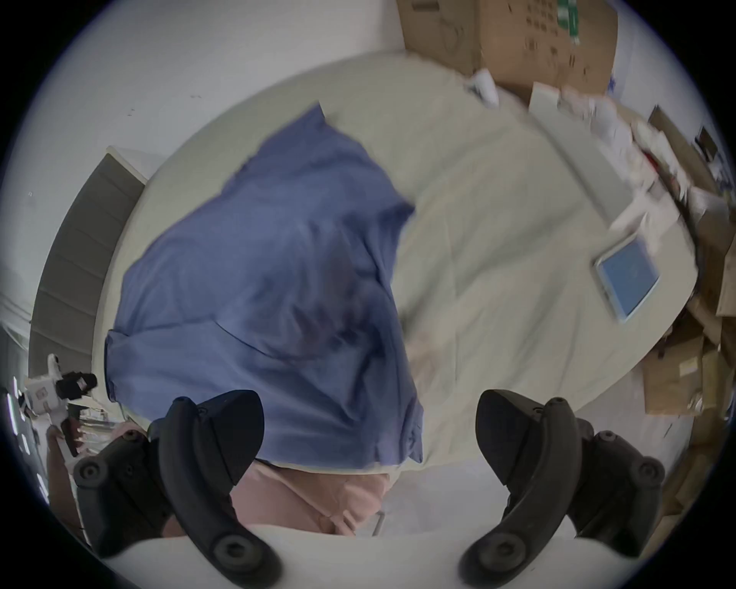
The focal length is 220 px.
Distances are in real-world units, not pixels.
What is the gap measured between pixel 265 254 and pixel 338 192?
0.362ft

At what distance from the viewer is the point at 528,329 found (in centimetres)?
15.9

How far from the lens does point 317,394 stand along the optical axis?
17.9cm

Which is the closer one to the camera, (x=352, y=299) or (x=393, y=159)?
(x=352, y=299)

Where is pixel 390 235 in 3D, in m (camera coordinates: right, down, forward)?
(0.021, -0.058, 0.207)

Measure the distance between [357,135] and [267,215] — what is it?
181mm

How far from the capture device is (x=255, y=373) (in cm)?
18.7

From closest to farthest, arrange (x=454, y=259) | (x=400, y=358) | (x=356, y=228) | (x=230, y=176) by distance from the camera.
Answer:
(x=400, y=358)
(x=454, y=259)
(x=356, y=228)
(x=230, y=176)

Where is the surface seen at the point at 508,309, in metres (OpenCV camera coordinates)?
(0.125, 0.013, 0.167)

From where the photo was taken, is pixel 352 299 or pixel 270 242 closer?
pixel 352 299

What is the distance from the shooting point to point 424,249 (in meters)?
0.197

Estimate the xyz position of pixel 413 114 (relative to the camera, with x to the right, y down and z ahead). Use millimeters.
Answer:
(75, -296, 272)

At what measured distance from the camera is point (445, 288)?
0.603ft

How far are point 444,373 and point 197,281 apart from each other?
317 millimetres

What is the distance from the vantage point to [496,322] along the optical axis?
0.547 ft

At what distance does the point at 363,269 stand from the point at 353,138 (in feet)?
0.728

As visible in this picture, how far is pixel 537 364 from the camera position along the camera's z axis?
14.9 centimetres

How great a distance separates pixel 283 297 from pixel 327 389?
0.098 meters

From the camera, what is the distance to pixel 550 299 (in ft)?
0.526

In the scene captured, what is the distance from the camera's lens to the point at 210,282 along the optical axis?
235mm

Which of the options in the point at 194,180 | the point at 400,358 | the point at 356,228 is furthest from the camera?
the point at 194,180

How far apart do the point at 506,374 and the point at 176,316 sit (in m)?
0.413

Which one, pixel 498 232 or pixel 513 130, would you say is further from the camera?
pixel 513 130
